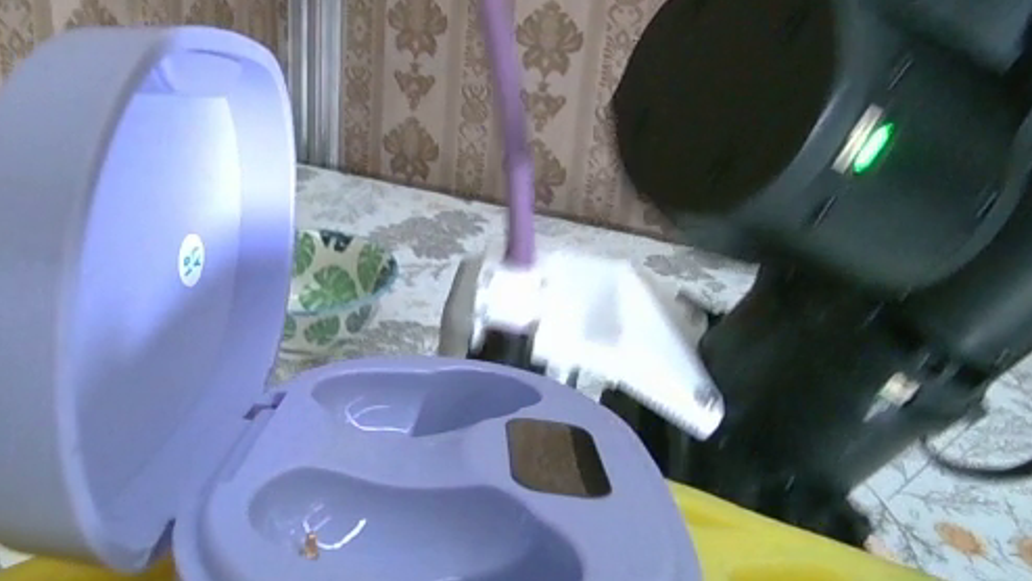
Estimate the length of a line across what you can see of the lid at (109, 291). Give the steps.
Actual size ≈ 3.9 cm
Edges: (60, 557), (159, 31)
Size in pixels = √((159 - 60)² + (557 - 31)²) = 535 px
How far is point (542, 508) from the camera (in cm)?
6.4
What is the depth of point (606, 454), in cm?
7.3
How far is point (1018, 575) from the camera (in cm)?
37.9
